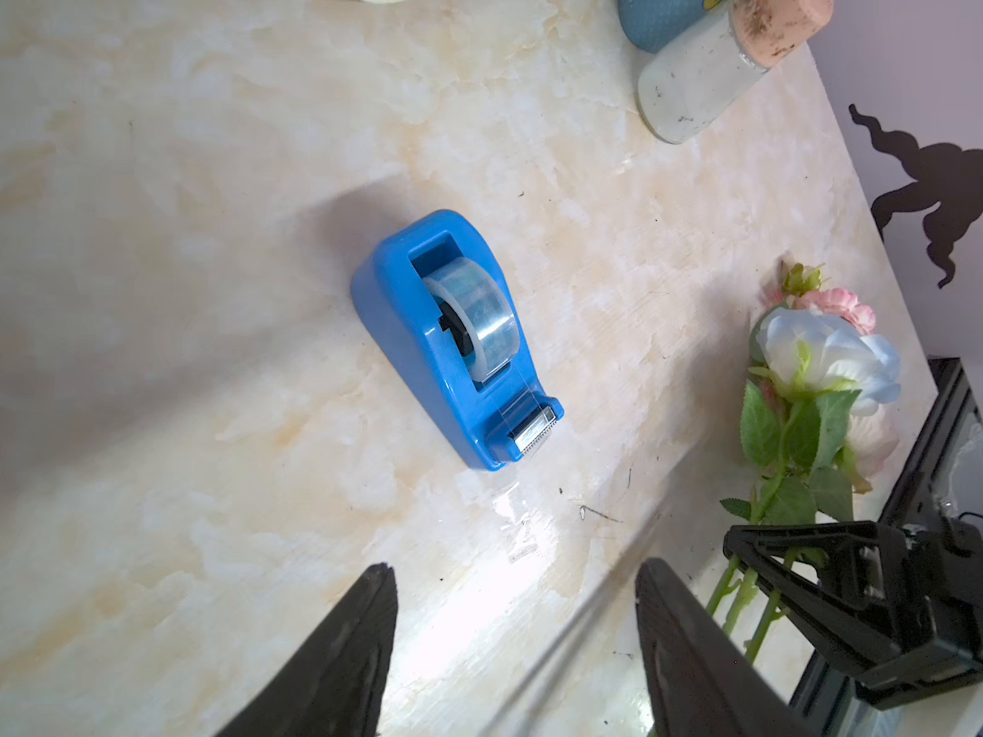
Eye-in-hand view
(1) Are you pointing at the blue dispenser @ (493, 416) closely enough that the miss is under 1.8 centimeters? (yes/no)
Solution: No
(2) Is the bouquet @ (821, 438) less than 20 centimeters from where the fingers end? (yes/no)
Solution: No
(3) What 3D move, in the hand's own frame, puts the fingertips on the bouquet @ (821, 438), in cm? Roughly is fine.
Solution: Right by 20 centimeters, down by 8 centimeters and forward by 15 centimeters
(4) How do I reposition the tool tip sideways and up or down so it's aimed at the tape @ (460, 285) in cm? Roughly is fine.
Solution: Left by 2 centimeters and up by 3 centimeters
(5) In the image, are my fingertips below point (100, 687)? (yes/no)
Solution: No
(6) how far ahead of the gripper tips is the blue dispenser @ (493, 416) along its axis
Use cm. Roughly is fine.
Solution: 11 centimeters
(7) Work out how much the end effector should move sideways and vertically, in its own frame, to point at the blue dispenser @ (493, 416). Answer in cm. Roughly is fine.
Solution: Left by 1 centimeter and down by 3 centimeters
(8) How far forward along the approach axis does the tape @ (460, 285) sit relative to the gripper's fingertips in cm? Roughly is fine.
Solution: 10 centimeters
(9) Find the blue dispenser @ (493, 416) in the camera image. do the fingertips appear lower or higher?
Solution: Lower
